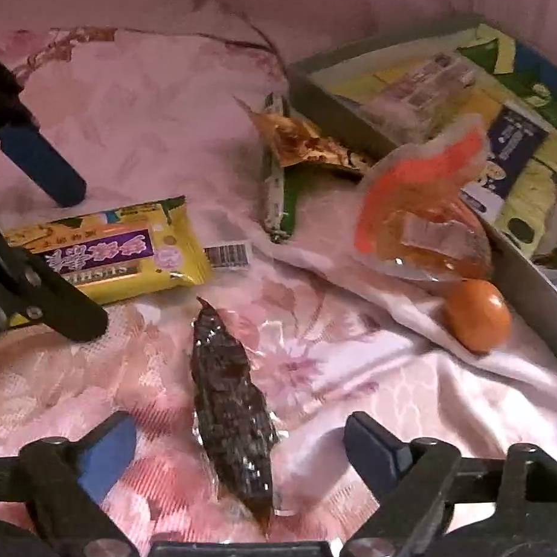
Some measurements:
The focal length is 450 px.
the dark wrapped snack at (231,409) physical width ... 25 mm
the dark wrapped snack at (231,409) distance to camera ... 144 mm
